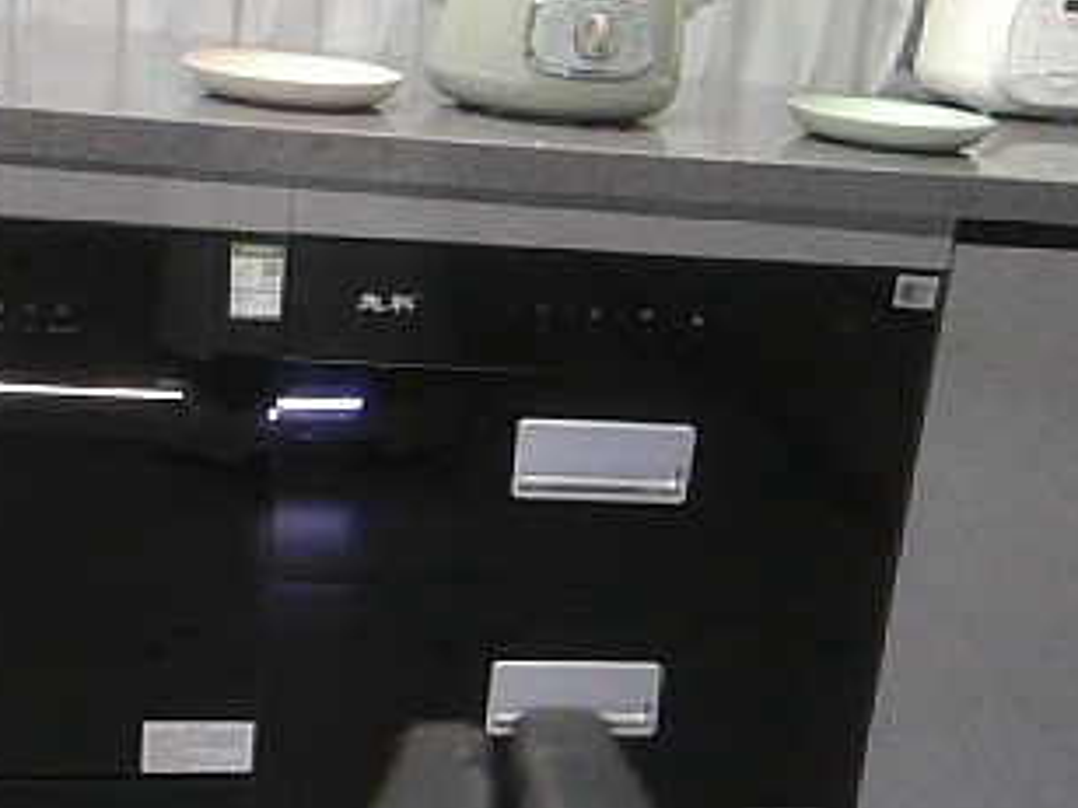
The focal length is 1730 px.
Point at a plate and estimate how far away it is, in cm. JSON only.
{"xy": [236, 71], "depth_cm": 157.7}
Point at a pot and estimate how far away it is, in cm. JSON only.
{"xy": [523, 36], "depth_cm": 151.7}
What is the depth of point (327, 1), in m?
2.007
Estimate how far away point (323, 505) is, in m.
1.510
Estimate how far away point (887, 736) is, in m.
1.663
